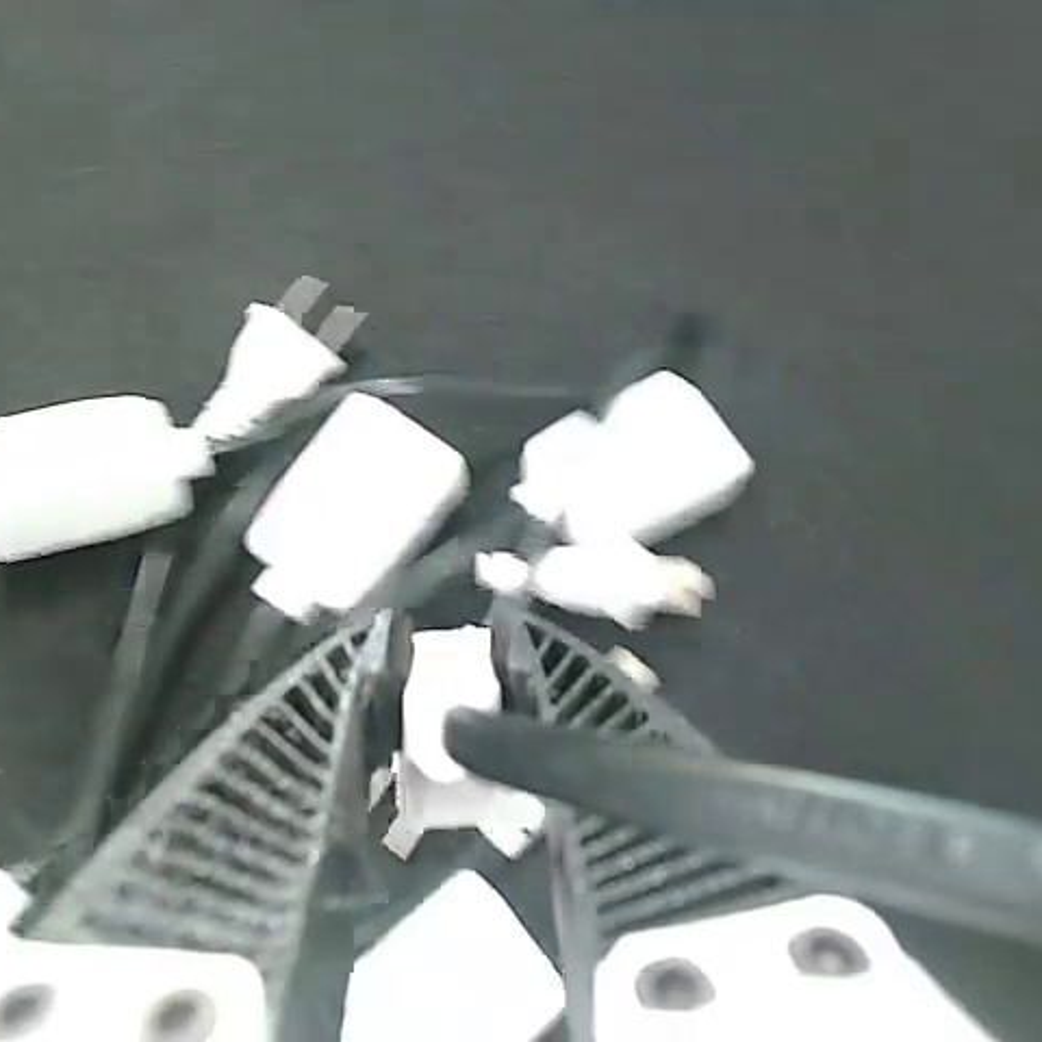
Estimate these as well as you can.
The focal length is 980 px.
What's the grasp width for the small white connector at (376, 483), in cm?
3.6

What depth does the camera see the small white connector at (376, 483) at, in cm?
23.7

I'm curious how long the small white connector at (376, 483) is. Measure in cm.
5.5

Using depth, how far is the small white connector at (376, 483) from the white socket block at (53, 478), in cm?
7.5

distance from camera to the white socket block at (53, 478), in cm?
23.2

